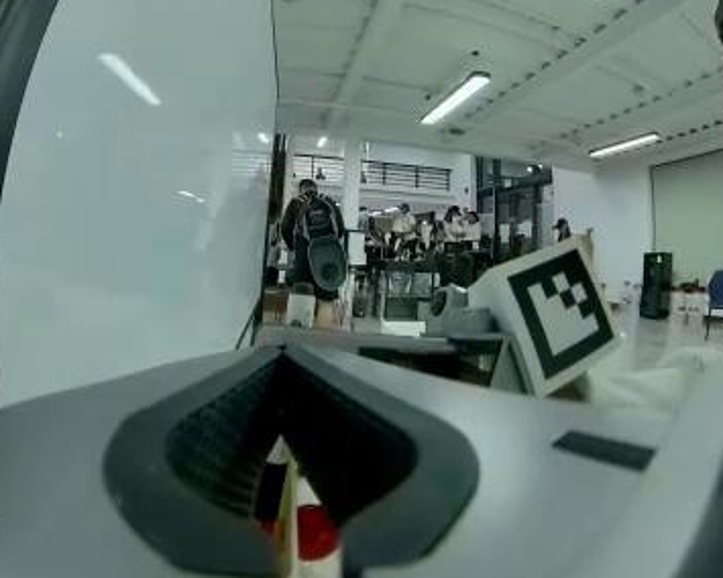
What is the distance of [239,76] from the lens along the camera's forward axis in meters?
0.34

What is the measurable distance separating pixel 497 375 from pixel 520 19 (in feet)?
10.12

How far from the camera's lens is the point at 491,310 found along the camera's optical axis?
0.550ft

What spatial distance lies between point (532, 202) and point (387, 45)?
294.3cm

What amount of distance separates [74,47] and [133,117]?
61 millimetres

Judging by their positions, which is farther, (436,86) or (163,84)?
(436,86)

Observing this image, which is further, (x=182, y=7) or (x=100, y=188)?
(x=182, y=7)

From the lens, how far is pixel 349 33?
2.19 metres

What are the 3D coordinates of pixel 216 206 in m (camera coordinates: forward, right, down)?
(0.351, -0.182, -0.100)

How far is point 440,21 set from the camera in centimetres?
198.9

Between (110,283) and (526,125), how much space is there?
15.511 ft

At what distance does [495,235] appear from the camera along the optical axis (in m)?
4.10

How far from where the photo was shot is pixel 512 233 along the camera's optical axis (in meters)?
4.16

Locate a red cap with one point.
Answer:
[314,530]

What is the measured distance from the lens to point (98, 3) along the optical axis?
0.193ft

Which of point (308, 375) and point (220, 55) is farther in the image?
point (220, 55)

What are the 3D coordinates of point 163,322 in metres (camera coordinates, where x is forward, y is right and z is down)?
(0.223, -0.157, 0.035)

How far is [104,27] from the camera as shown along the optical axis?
0.07 m
